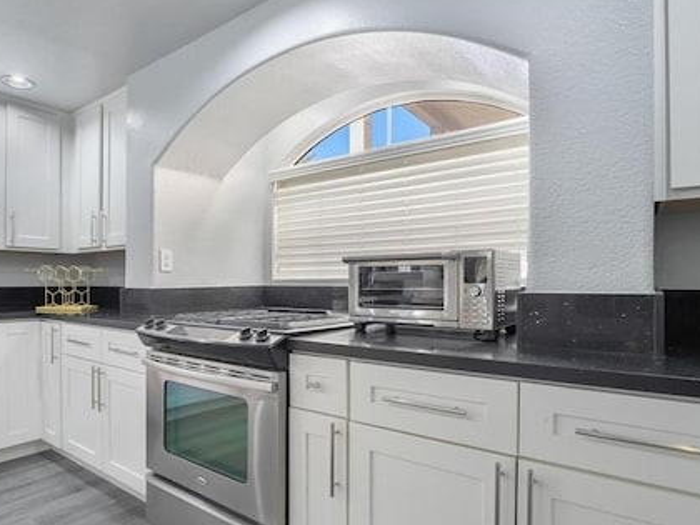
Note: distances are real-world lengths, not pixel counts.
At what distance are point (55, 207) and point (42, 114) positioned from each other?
655mm

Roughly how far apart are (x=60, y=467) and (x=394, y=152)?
2617 millimetres

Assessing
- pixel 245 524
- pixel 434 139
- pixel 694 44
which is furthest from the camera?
pixel 434 139

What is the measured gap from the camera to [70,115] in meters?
3.23

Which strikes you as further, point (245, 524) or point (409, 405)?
point (245, 524)

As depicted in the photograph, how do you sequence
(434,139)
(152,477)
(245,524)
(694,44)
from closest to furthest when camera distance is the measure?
(694,44) < (245,524) < (152,477) < (434,139)

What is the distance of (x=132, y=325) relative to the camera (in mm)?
2132

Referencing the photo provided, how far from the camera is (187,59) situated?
241 centimetres

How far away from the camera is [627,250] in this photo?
4.57 feet

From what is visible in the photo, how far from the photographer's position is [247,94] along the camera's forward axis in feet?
7.57

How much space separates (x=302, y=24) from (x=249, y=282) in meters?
1.55

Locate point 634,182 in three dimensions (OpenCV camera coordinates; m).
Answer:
(0.76, -0.22, 1.39)

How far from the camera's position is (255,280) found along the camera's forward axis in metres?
2.99

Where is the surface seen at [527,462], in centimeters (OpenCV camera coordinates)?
(43, 50, 122)

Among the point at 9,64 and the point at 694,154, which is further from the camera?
the point at 9,64

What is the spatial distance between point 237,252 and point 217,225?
21 cm

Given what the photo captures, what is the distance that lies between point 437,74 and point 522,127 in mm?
444

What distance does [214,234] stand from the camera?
2789mm

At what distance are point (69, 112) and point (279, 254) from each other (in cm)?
193

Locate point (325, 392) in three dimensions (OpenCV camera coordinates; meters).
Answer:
(-0.09, 0.43, 1.55)

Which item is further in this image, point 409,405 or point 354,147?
point 354,147

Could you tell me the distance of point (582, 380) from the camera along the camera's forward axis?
115cm

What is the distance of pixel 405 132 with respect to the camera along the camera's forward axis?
2.52m
